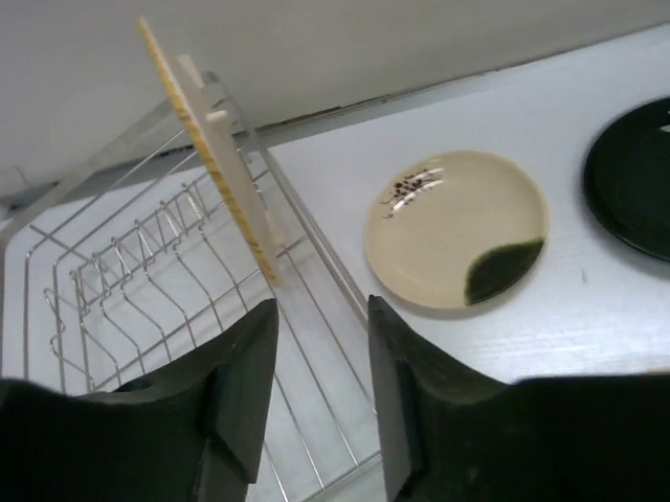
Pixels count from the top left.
Q1. If the camera can't move and both are equally far away, which of the beige speckled plate at column 459, row 224 or the dark blotch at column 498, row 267 would need a more telephoto setting to fill the picture? Format: JSON
A1. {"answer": "the dark blotch"}

Q2. When packing a bag, which of the beige speckled plate at column 459, row 224 or the dark blotch is the less bulky item to fit in? Format: JSON
A2. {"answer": "the dark blotch"}

Q3. Nudging the dark blotch so it sits further from the image's vertical centre line means moving it which way, left or right? Format: JSON
A3. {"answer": "right"}

Q4. Taking max over x of the image's centre point and the small black plate at column 626, row 169, which would be picked, the object or the centre? Format: JSON
A4. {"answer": "the object"}

